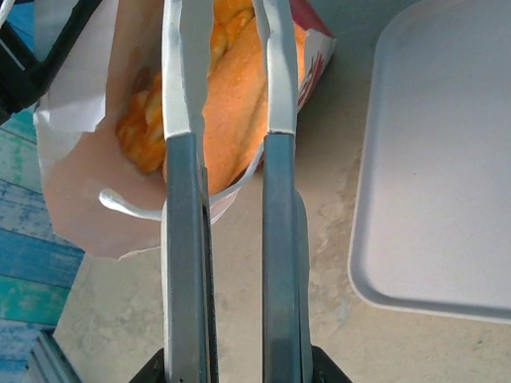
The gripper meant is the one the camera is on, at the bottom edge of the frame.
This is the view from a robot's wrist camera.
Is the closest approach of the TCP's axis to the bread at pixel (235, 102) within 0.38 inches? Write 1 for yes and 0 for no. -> 0
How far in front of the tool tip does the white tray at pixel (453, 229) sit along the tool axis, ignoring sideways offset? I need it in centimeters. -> about 17.5 centimeters
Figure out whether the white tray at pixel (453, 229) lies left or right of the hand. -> right
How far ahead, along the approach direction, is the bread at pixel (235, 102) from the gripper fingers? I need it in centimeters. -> about 24.9 centimeters
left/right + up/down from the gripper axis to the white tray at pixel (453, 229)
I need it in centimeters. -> right 15.1 centimeters and down 5.0 centimeters
